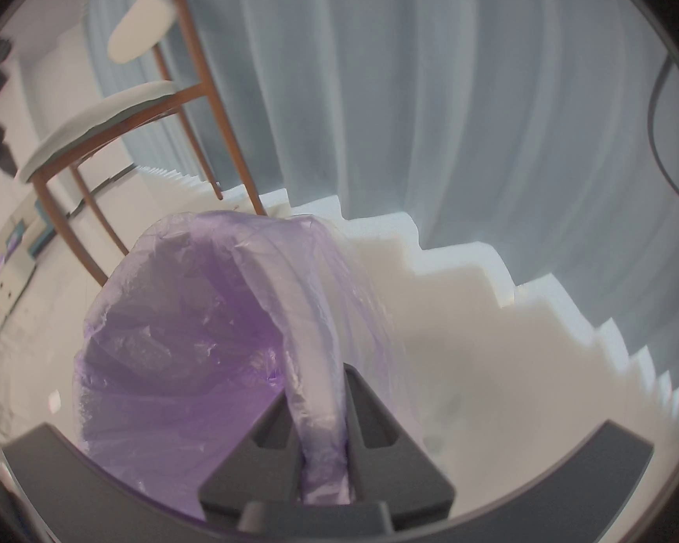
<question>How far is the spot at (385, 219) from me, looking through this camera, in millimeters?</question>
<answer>Approx. 511 millimeters.</answer>
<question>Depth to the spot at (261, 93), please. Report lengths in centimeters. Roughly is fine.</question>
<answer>Approx. 34 centimeters.</answer>
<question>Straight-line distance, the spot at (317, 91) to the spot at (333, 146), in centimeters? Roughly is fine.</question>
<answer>Approx. 13 centimeters.</answer>
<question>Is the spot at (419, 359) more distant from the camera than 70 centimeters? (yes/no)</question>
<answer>No.</answer>
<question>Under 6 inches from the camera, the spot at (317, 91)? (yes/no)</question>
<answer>No.</answer>
